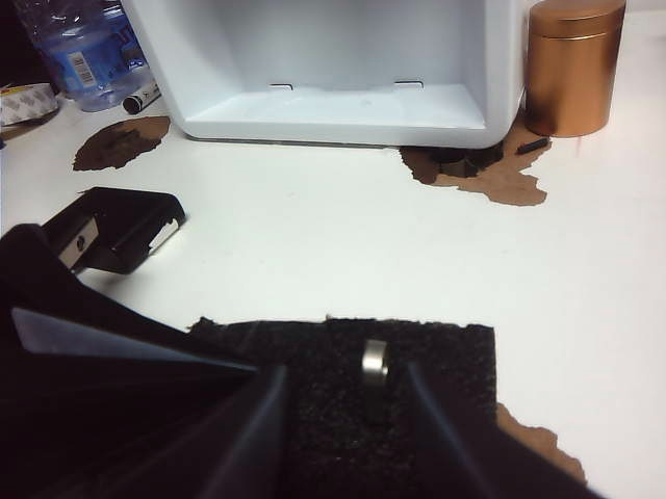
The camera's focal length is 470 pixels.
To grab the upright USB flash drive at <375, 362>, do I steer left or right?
right
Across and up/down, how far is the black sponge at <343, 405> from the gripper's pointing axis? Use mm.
right 10 mm, down 21 mm
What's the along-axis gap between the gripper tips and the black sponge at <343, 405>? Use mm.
roughly 25 mm
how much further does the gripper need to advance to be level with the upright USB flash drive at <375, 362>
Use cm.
roughly 2.2 cm
